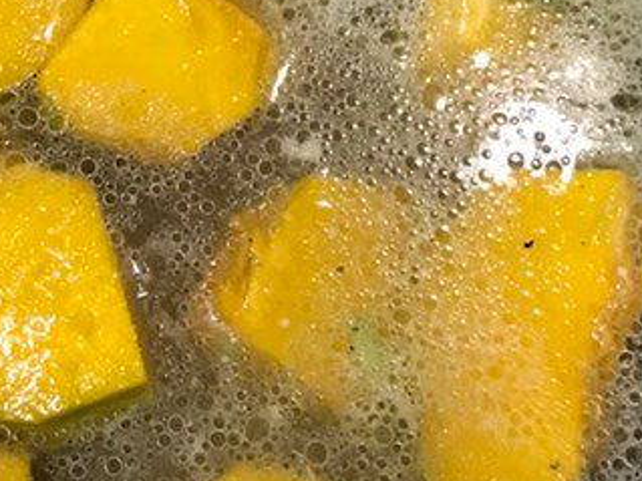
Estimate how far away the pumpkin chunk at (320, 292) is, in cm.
30.0
